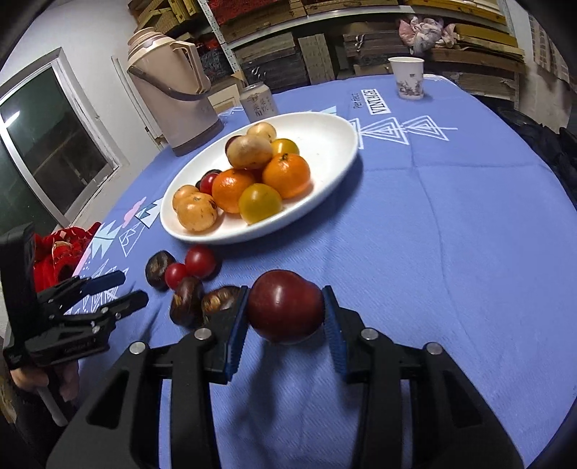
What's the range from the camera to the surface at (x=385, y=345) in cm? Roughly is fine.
7 centimetres.
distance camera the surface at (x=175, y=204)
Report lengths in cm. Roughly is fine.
24 centimetres.
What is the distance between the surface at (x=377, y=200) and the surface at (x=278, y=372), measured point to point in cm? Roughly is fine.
16 centimetres.
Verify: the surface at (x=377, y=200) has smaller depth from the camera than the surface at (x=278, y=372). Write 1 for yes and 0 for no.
0
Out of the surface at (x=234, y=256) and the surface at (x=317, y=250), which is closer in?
The surface at (x=317, y=250).
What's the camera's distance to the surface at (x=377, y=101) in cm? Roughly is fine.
34 centimetres.
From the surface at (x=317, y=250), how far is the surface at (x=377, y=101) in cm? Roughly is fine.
35 centimetres.
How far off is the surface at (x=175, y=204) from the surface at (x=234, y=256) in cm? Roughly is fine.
10 centimetres.
